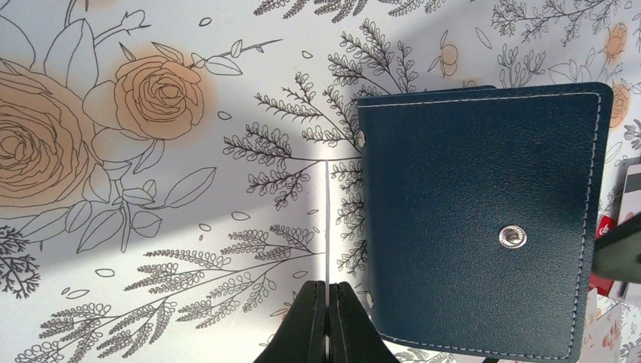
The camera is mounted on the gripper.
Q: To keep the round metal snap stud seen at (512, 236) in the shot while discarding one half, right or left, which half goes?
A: left
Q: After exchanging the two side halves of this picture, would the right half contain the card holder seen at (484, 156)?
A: no
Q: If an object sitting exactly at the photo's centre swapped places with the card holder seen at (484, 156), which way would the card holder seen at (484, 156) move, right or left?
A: left
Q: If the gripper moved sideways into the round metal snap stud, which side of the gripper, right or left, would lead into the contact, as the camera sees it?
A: right
